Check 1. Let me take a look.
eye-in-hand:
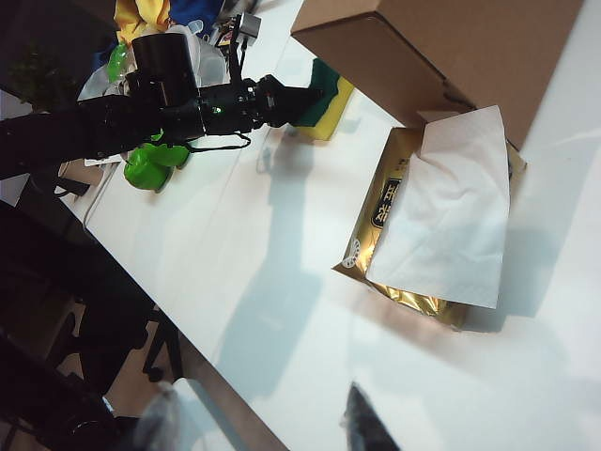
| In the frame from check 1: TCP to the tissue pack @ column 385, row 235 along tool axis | 21 cm |
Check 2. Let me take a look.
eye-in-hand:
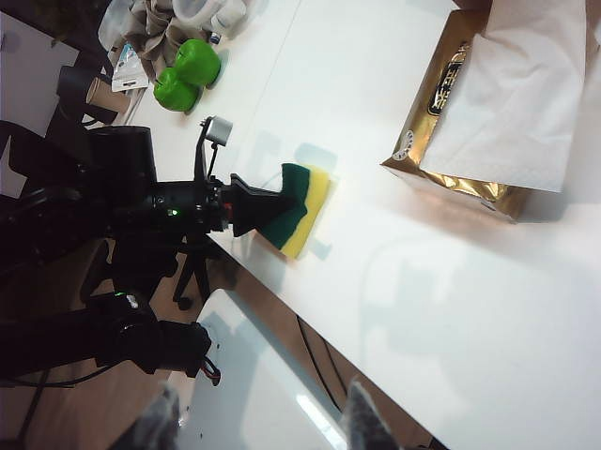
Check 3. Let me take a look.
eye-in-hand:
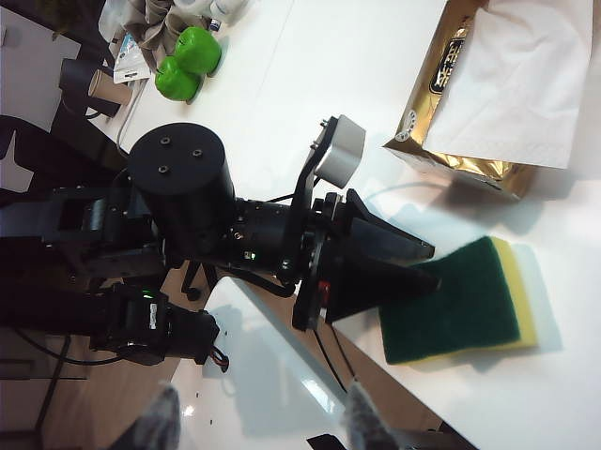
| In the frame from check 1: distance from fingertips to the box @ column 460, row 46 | 25 cm |
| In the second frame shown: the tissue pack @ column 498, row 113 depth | 28 cm |
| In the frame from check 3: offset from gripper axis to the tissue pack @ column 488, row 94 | right by 12 cm, up by 1 cm |
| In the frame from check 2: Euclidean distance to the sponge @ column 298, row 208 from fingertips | 40 cm |
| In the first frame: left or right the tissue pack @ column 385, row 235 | right |
